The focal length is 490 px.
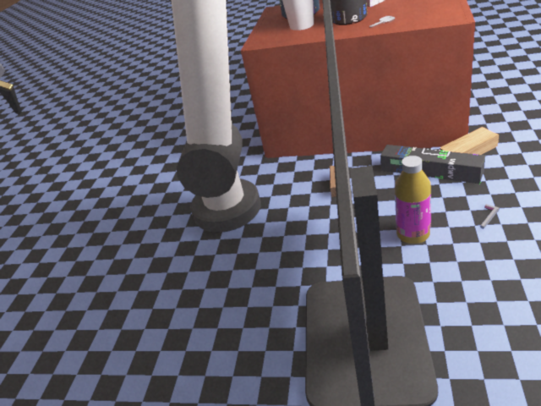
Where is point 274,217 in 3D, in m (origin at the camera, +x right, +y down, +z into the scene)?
(0.007, 0.029, 0.962)

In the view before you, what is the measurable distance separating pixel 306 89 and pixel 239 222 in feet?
1.03

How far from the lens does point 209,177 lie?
0.89 m

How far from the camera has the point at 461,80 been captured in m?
0.94

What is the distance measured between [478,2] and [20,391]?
173.0 cm

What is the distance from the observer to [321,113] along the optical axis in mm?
1043

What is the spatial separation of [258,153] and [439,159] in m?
0.42

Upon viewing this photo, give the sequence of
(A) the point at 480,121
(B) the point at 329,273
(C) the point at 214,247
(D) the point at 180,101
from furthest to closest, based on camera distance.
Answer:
(D) the point at 180,101, (A) the point at 480,121, (C) the point at 214,247, (B) the point at 329,273

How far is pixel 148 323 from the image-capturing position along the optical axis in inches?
31.73

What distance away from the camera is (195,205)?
983mm

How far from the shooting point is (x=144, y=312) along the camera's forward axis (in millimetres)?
827

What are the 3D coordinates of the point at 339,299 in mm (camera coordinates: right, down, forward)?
(107, 149, 757)

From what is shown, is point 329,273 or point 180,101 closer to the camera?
point 329,273

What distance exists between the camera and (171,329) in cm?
78.7

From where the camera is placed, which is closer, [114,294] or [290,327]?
[290,327]

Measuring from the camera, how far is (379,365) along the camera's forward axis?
65.4cm

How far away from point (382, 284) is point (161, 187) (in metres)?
0.68
